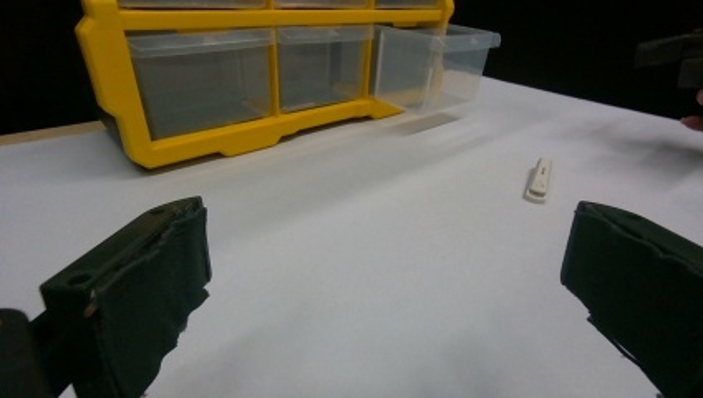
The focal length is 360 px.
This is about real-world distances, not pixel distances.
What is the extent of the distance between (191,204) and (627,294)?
9.9cm

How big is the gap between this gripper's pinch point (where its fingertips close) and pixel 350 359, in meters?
0.081

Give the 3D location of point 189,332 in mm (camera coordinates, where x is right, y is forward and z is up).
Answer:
(-75, 166, -63)

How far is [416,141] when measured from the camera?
1.268ft

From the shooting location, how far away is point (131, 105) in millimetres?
260

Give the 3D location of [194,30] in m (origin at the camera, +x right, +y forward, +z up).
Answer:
(-0.118, 0.272, 0.128)

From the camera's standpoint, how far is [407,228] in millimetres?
249

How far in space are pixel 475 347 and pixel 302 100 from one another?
28.8 cm

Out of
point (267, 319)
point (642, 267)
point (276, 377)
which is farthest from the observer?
point (267, 319)

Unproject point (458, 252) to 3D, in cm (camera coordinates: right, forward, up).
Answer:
(6.9, 22.9, -3.5)

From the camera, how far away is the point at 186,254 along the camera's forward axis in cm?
8.3

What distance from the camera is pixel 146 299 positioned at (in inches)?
2.68

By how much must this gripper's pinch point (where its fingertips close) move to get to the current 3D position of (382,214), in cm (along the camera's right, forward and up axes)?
(1.3, 15.0, -0.5)

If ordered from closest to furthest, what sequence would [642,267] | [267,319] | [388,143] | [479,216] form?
[642,267] < [267,319] < [479,216] < [388,143]

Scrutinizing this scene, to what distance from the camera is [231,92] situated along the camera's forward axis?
31.7cm

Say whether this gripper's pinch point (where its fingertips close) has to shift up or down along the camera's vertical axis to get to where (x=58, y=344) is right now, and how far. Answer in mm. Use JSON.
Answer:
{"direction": "down", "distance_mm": 16}

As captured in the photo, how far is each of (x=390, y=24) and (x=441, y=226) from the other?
268mm

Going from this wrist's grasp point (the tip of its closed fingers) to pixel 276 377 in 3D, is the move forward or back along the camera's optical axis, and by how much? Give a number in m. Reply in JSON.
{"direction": "forward", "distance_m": 0.038}

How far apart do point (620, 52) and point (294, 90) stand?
574 millimetres

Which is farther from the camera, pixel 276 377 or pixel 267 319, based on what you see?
pixel 267 319

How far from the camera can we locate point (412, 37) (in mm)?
356

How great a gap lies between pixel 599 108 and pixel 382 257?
516 mm

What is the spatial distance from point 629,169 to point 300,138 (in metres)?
0.333

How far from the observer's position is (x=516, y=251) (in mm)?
235

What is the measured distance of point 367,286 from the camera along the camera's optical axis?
7.85 inches

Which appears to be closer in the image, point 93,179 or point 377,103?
point 93,179

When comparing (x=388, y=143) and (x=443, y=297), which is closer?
(x=443, y=297)
